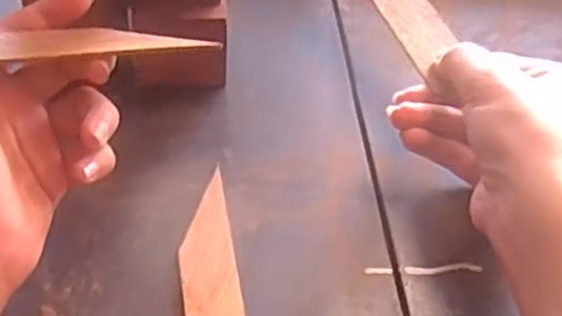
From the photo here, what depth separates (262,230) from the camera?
38.8 cm

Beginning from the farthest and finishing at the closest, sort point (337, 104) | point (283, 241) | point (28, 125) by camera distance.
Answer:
point (337, 104) > point (283, 241) > point (28, 125)

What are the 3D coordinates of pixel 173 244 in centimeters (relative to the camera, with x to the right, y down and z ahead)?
(-5.5, 4.4, 37.7)

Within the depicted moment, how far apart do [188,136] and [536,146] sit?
0.185 metres

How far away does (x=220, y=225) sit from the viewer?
1.264 ft

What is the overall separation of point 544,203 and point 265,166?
0.493 ft

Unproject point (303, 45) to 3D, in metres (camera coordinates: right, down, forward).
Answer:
(0.013, -0.071, 0.484)

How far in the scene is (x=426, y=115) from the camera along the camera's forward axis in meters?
0.391

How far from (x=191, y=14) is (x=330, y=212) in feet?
0.436

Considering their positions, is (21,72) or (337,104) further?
(337,104)

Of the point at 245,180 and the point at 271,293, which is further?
the point at 245,180

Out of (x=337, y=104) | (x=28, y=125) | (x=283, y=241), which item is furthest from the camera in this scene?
(x=337, y=104)

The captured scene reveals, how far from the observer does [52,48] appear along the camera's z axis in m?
0.338

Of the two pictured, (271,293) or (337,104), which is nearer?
(271,293)

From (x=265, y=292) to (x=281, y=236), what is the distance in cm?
3.5

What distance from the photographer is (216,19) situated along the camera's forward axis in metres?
0.423

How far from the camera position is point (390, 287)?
373 mm

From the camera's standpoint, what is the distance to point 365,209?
40.5cm

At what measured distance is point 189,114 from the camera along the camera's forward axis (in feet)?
1.436

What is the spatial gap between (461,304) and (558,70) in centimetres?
12.4

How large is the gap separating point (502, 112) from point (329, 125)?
0.118m

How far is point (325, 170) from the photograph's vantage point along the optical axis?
42.1 cm

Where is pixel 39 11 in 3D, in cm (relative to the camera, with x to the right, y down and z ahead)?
(-11.4, -6.9, 35.1)
